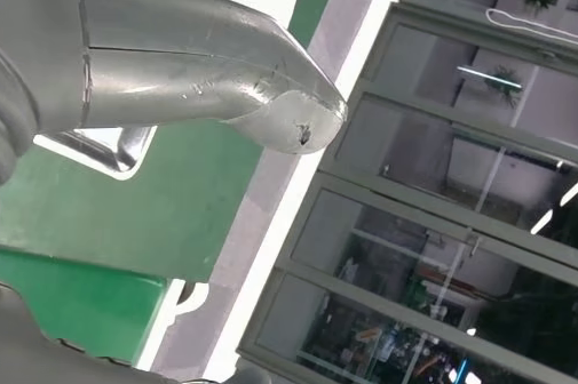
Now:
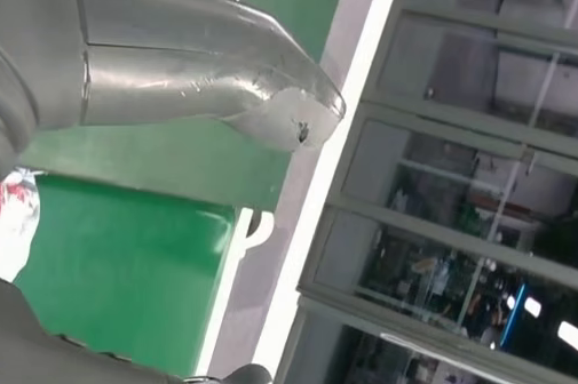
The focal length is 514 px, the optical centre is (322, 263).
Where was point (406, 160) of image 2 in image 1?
[359, 230]
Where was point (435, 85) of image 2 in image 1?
[390, 162]
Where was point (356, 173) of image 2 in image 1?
[308, 239]
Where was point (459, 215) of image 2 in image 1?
[407, 287]
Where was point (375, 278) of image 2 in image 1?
[320, 344]
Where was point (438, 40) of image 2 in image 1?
[396, 123]
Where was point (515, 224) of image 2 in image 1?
[460, 300]
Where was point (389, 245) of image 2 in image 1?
[336, 311]
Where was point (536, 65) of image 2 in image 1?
[486, 154]
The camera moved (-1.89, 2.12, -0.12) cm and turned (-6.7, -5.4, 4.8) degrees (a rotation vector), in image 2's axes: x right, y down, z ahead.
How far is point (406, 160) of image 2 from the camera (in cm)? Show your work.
Match in image 1: (359, 230)
Lens distortion: small
Corrected for the turn = (359, 230) rotated by (6.7, 5.4, -4.8) degrees = (404, 163)
Disparity in y = 163 - 160 = 3 px, too small to triangulate
Estimated depth: about 236.7 cm
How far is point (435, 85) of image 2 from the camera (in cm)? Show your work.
Match in image 1: (390, 162)
Lens distortion: small
Corrected for the turn = (390, 162) rotated by (6.7, 5.4, -4.8) degrees = (431, 88)
Disparity in x = 431 - 435 = -4 px, too small to triangulate
Estimated depth: about 233.2 cm
